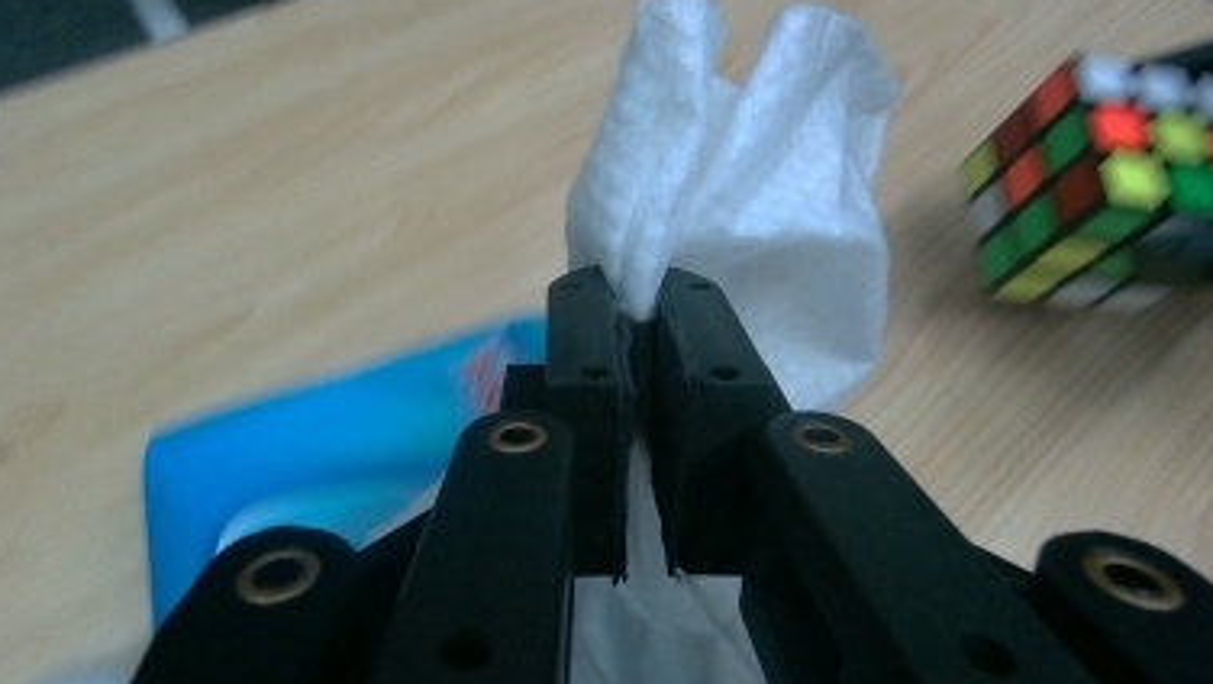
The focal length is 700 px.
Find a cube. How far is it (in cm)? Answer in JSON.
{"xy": [1117, 182], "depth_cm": 19.5}
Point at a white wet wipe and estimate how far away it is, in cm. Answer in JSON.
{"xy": [737, 179], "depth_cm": 12.4}
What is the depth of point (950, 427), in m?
0.250
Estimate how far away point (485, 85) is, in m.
0.359
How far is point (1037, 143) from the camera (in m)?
0.224
